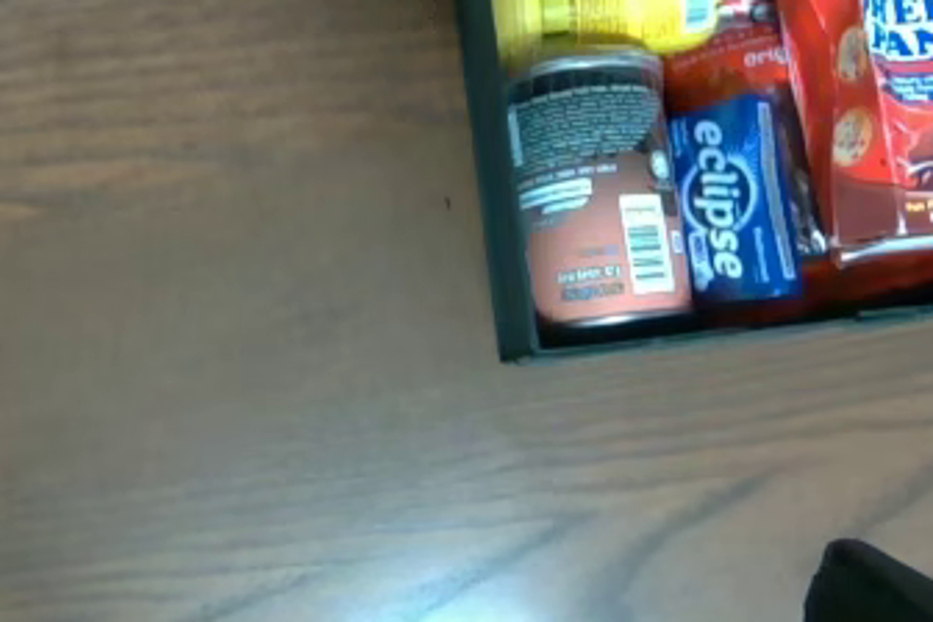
Q: What distance is the can near (587, 98) from the robot's fingertips in millimetres?
A: 271
